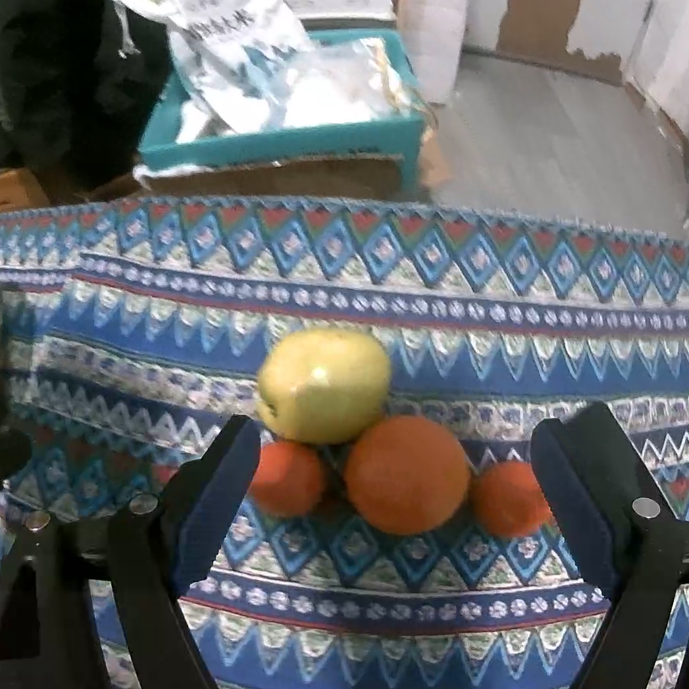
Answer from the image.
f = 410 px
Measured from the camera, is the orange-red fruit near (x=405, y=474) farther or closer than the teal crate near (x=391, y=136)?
closer
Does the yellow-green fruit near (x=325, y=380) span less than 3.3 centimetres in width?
no
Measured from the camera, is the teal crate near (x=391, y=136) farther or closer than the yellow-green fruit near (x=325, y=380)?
farther
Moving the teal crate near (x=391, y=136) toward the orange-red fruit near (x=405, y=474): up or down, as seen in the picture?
down
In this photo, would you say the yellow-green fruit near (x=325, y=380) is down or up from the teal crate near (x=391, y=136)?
down
